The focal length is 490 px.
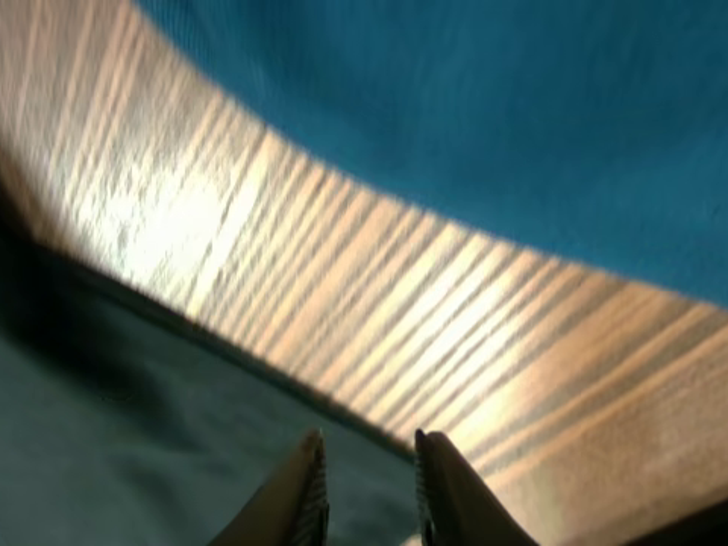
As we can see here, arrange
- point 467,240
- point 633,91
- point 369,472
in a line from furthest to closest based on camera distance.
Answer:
point 369,472 > point 467,240 > point 633,91

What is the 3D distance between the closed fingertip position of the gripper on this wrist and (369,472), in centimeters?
12.4

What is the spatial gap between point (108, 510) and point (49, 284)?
155 millimetres

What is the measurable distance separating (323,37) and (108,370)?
0.480 feet

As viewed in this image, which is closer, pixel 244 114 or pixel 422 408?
pixel 244 114

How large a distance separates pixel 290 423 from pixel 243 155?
0.110m

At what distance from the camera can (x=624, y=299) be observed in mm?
141

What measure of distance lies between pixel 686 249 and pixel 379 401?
0.362 feet

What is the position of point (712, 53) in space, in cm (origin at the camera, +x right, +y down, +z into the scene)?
(7.3, -4.6, 9.9)

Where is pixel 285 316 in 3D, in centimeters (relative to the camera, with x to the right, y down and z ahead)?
(-2.5, 1.4, 15.9)

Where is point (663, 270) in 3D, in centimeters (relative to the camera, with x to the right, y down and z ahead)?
(8.2, -0.1, 13.1)

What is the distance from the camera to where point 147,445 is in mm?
212

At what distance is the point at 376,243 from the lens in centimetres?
13.8

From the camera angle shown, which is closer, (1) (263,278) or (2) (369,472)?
(1) (263,278)

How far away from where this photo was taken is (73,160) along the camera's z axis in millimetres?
132

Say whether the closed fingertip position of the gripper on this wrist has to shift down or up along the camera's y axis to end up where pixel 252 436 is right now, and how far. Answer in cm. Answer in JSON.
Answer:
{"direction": "down", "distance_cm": 3.1}

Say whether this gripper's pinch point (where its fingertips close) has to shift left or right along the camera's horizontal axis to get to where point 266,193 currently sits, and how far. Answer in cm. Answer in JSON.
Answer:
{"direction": "left", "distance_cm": 2.9}

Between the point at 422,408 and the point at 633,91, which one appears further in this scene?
the point at 422,408

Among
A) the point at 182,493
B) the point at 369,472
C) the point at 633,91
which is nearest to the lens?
the point at 633,91

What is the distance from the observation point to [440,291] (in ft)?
0.480

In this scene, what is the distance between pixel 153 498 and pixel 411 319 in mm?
171

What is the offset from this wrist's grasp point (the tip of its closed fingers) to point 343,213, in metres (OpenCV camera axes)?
(-0.009, -0.051, 0.038)

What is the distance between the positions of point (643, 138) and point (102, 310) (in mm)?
167

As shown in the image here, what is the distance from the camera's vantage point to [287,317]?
16.0 centimetres

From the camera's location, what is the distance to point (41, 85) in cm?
12.0

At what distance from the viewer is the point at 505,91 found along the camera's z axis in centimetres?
10.7

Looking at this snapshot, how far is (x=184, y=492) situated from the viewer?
0.234m
